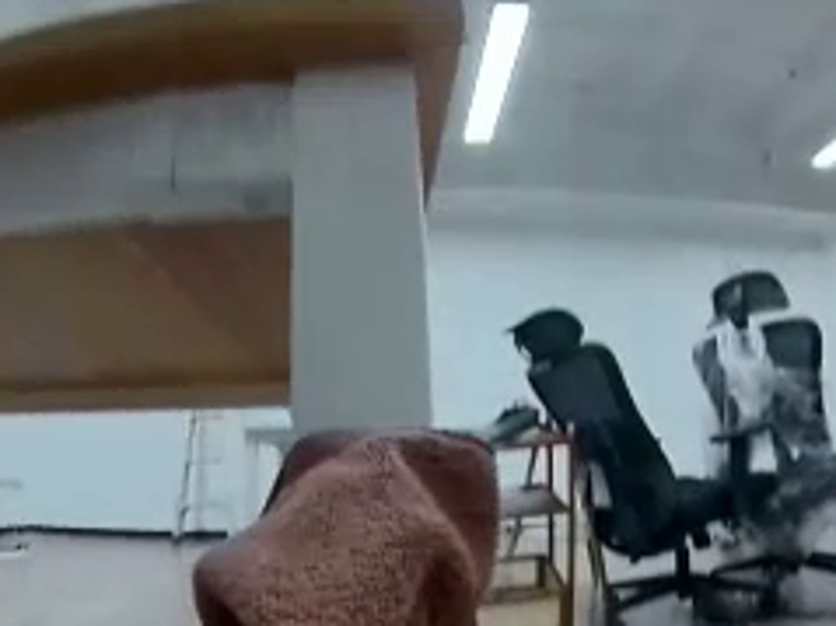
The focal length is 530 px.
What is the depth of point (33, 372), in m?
0.754
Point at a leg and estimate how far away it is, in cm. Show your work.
Pixel: (362, 274)
Edges: (292, 250), (424, 250)
Span in pixels = 424 - 292 = 132 px
Physical span ≈ 5.0 cm
Distance = focal length × physical span / span in pixels = 530 × 5.0 / 132 = 20.1 cm
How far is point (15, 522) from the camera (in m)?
4.013
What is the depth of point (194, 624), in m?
1.819
